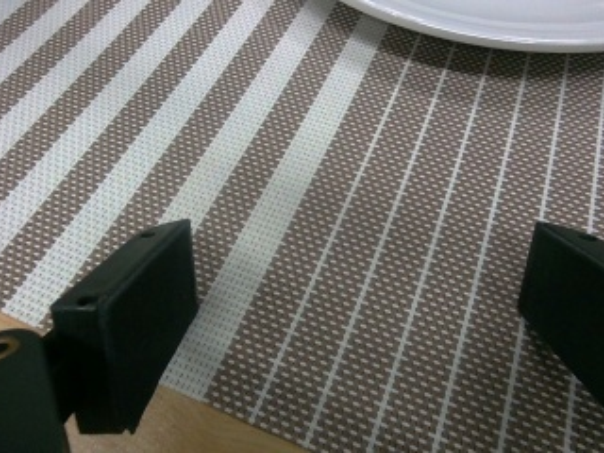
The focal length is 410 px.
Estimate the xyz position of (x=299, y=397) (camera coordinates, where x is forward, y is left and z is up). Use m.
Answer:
(0.092, 0.001, -0.038)

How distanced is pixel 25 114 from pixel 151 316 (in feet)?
0.340

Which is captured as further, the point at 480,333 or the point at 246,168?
the point at 246,168

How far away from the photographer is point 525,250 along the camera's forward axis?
0.347 ft

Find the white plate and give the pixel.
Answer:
(529, 21)

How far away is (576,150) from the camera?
120mm

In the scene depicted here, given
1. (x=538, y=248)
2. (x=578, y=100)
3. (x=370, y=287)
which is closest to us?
(x=538, y=248)

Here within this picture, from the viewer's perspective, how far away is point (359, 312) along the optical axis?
10.0cm

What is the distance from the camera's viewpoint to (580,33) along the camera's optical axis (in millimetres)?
118

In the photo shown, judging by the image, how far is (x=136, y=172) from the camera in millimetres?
123

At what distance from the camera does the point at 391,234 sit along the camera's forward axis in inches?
4.30

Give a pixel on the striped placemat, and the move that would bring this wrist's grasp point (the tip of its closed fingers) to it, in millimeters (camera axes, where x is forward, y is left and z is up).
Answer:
(370, 189), offset (4, -7, 17)

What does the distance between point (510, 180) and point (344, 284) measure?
0.058 metres

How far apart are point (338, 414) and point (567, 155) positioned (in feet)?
0.325

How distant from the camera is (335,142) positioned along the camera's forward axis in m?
0.125

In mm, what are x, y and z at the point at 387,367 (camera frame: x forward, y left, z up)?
(94, -20, -32)

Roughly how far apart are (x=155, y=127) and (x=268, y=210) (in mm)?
48

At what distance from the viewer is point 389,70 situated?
138 mm

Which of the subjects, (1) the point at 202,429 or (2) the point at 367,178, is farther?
(2) the point at 367,178
